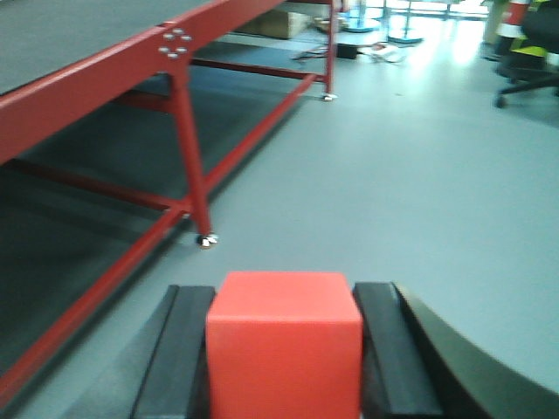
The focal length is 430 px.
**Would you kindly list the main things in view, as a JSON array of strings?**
["red-framed structure with a dark flat top", "grey floor", "red and black gripper", "cardboard box", "cables", "black chair base", "red and white striped object"]

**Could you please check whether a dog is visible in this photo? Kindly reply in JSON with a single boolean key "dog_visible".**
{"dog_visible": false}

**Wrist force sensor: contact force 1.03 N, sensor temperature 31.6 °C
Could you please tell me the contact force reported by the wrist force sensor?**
The reported contact force is 1.03 N.

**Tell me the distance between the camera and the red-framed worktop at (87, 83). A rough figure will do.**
3 feet

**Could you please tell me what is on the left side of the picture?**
It is a long structure with a red metal frame and a dark flat top.

